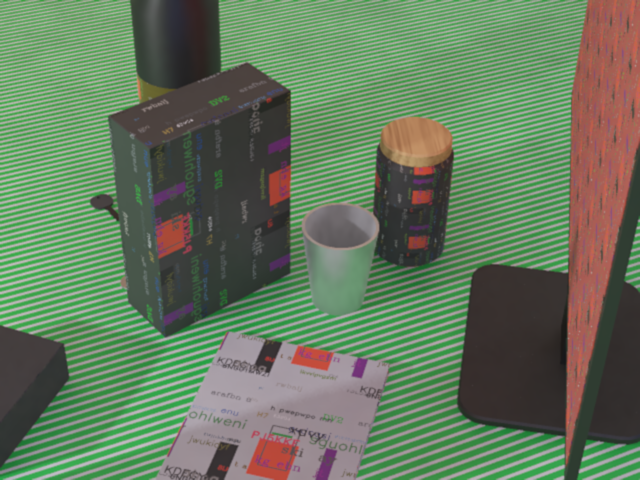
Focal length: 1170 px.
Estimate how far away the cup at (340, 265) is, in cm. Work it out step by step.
True span: about 10.8 cm
Endpoints: (340, 203), (340, 314)
Span in pixels = 314 - 203 = 111 px
Distance from the camera = focal length * true span / span in pixels = 1170 * 10.8 / 111 = 113.8 cm
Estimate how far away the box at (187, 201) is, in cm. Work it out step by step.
True span: about 16.6 cm
Endpoints: (118, 209), (290, 190)
Span in pixels = sqrt((290 - 118)^2 + (209 - 190)^2) = 173 px
Distance from the camera = focal length * true span / span in pixels = 1170 * 16.6 / 173 = 112.3 cm
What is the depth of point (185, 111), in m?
1.031
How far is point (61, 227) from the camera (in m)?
1.252
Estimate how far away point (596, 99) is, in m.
0.949
